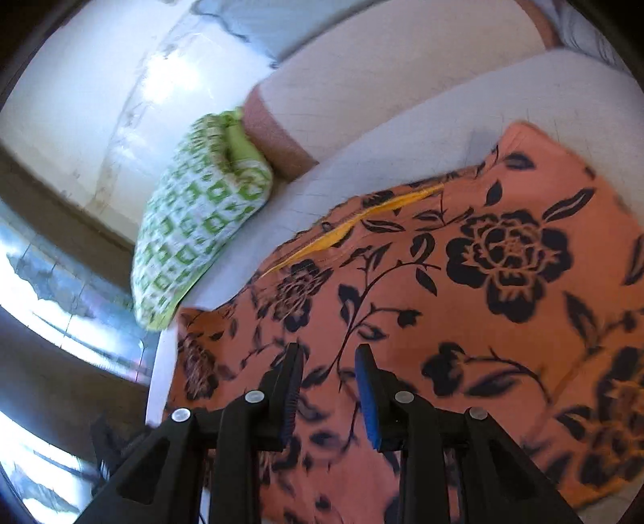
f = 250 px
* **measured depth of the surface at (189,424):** 6.1 cm
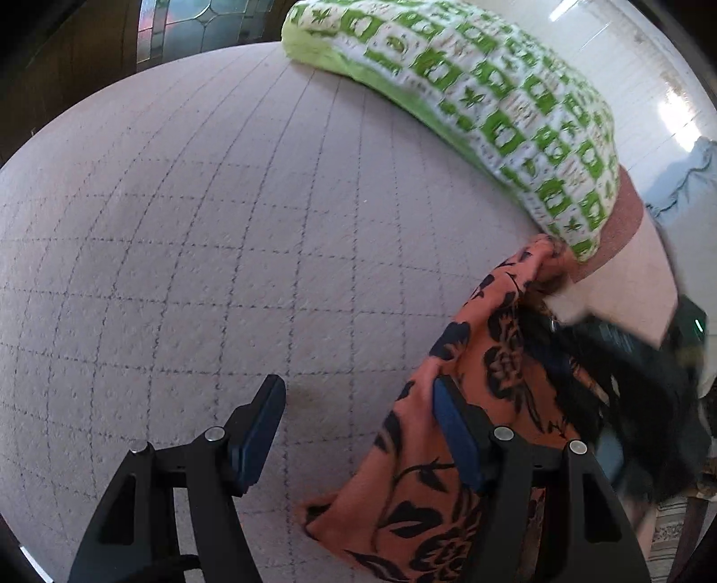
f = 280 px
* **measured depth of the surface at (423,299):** 18.3 cm
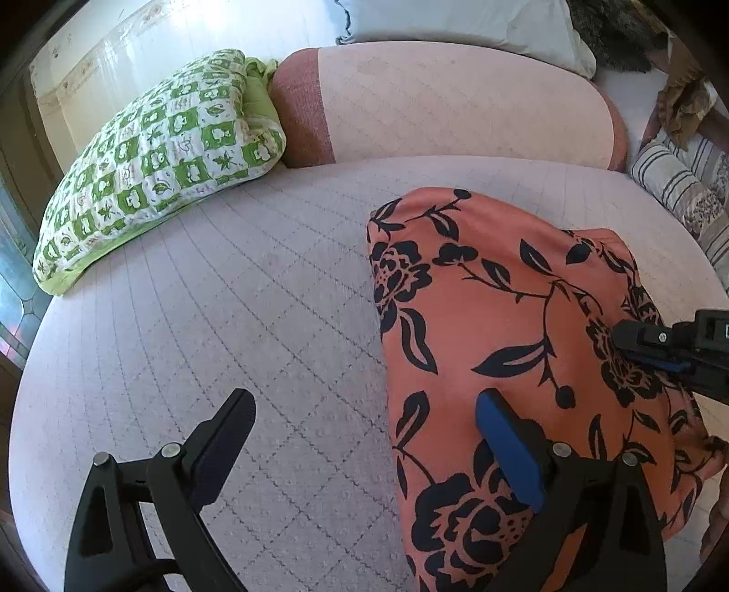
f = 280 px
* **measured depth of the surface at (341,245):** 26.0 cm
